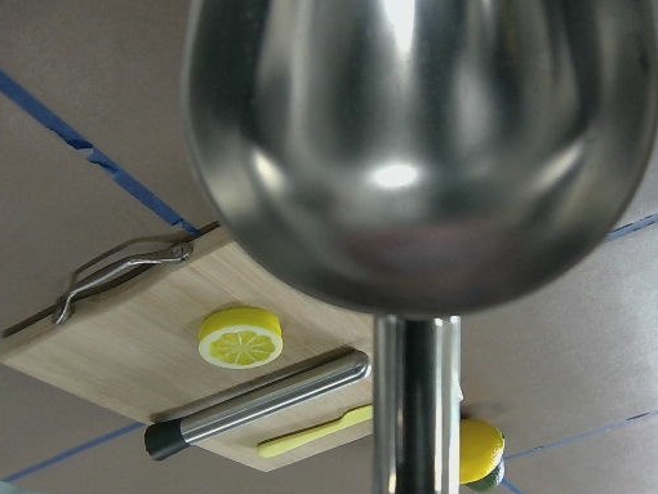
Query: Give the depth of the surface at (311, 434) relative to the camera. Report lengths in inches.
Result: 23.0 in.
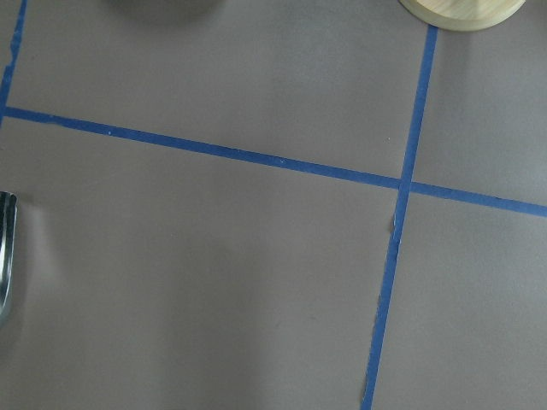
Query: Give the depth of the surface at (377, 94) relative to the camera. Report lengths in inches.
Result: 15.0 in.
